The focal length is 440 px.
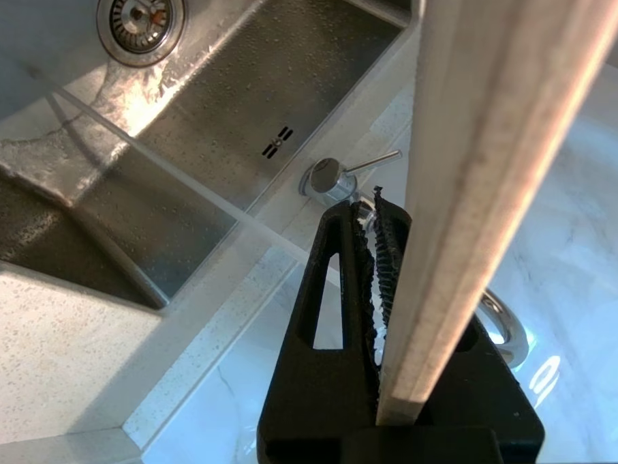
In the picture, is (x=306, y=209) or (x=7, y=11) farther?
(x=306, y=209)

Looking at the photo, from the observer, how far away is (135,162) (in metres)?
0.59

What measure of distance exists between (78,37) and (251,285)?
0.35 meters

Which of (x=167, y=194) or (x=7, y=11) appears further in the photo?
(x=167, y=194)

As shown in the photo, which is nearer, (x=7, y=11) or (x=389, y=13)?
(x=7, y=11)

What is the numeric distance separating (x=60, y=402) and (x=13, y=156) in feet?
0.86

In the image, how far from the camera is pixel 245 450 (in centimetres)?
54.8

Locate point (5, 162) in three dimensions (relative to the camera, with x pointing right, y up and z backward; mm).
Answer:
(-325, 74, -480)

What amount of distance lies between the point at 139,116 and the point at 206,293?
24.8 centimetres

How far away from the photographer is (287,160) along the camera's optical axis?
1.860 ft

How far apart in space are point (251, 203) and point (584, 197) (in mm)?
446

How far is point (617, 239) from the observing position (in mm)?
552

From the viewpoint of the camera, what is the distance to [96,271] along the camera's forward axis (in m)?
0.47

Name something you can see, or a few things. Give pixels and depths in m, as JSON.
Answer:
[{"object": "sink drain", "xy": [141, 15], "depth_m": 0.509}]

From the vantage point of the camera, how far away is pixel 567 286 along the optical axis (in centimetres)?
54.4

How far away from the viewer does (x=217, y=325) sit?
59.4 centimetres

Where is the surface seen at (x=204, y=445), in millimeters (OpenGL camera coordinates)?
(-131, -269, -559)

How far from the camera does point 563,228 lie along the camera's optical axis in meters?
0.57
